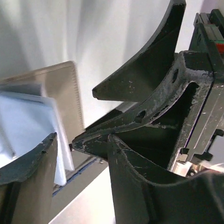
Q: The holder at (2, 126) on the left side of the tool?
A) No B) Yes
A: B
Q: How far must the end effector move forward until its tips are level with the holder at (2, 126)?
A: 29 millimetres
